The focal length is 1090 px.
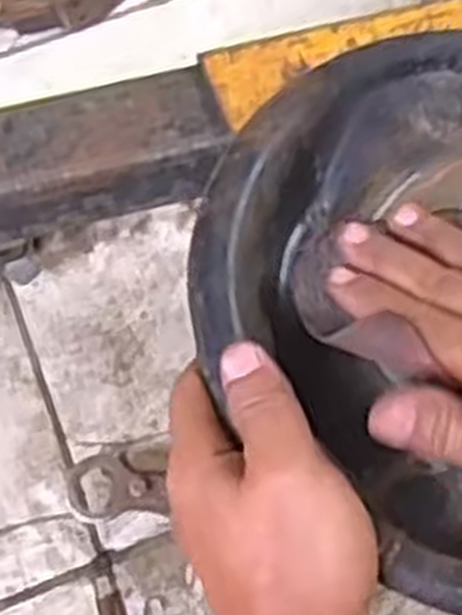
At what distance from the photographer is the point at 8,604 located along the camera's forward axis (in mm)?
733

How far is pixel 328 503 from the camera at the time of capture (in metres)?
0.370

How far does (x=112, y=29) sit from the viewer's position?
2.861ft

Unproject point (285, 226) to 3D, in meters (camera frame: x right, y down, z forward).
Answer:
(0.024, -0.035, 0.475)

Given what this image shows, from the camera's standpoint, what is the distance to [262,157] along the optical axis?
1.526 feet

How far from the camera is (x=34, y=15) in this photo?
867 millimetres

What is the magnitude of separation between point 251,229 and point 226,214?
0.012 m

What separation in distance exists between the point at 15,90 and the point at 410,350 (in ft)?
1.754

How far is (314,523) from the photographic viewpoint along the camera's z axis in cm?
36.6

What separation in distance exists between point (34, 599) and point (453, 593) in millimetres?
412

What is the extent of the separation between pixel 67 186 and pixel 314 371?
0.269 meters

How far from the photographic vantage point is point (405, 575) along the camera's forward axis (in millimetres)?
385

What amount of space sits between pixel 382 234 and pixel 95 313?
38.4 centimetres

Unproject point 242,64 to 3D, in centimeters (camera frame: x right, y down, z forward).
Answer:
(0.8, -14.7, 66.6)

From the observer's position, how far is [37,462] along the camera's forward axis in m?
0.766

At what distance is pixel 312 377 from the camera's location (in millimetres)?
449

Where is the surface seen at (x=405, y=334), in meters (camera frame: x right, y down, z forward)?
(0.067, 0.010, 0.415)

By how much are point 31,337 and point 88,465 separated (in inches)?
4.15
